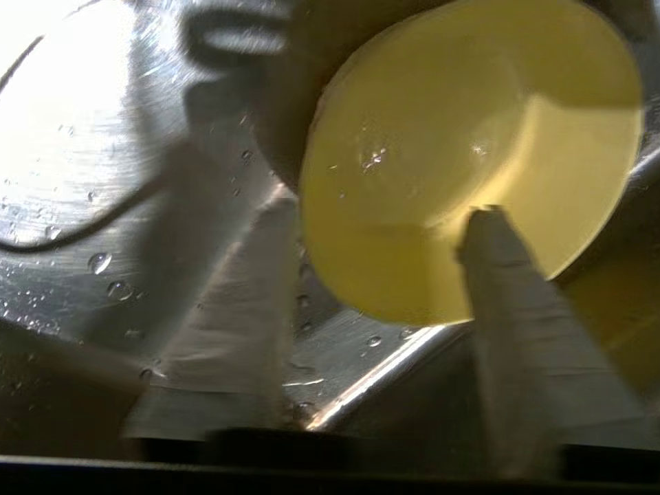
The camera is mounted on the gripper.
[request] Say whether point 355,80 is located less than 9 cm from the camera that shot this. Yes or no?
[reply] No.
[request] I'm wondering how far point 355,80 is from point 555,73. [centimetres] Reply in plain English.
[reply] About 7.2 cm.
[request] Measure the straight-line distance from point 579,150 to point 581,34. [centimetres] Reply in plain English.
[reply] Somewhere around 4.1 cm.
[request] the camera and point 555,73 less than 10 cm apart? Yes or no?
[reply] No.
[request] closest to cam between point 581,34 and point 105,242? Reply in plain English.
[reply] Pretty sure it's point 581,34.
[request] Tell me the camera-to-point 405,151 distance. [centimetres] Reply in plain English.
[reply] It's roughly 17.4 cm from the lens.
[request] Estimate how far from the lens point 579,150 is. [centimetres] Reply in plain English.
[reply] 16.7 cm, roughly.
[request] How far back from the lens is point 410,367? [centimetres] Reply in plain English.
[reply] Around 26.9 cm.
